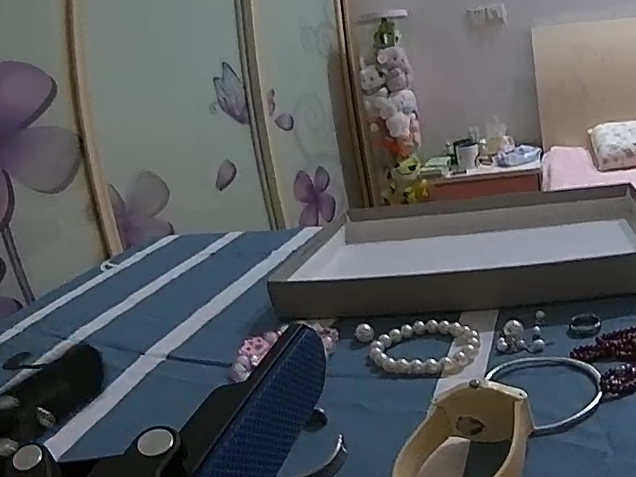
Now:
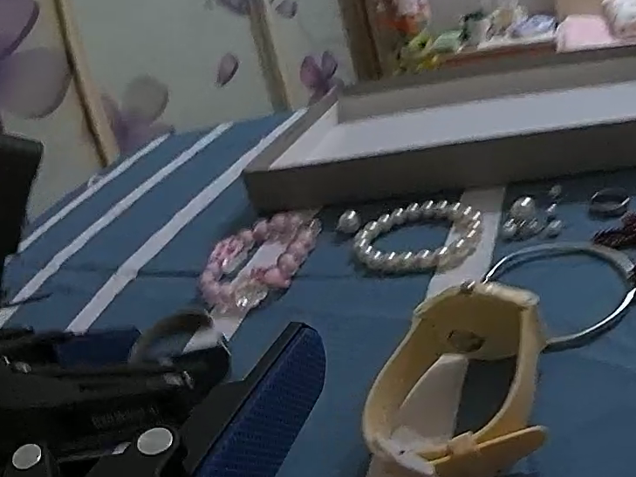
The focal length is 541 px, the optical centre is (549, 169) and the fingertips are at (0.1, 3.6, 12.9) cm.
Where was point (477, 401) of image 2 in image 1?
[477, 471]
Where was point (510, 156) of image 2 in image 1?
[502, 284]
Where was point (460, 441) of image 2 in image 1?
out of view
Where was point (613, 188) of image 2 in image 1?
[588, 313]
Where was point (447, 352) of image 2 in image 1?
[453, 435]
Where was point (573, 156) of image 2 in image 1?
[555, 286]
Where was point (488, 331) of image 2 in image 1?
[487, 419]
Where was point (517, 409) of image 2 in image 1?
[511, 472]
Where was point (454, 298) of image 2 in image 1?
[464, 390]
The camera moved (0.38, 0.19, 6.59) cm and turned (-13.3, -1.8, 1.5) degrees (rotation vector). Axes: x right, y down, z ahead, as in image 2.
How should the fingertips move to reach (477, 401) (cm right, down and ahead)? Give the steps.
Same point in image 1: (477, 471)
Lens distortion: too large to triangulate
Depth ≈ 18.4 cm
Right of the camera ≈ -2.6 cm
Down from the camera ≈ 8.6 cm
From the fingertips = (right, down, depth) - fingertips = (-2.6, 8.6, 18.4) - (0.1, 3.6, 12.9) = (-2.7, 5.0, 5.5) cm
Between the fingers? no
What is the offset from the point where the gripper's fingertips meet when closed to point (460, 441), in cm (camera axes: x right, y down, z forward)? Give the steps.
Same point in image 1: out of view, so can't triangulate
Depth ≈ 14.2 cm
Right of the camera ≈ -2.6 cm
Down from the camera ≈ 8.0 cm
From the fingertips = (right, down, depth) - fingertips = (-2.6, 8.0, 14.2) - (0.1, 3.6, 12.9) = (-2.7, 4.4, 1.3) cm
Between the fingers? no
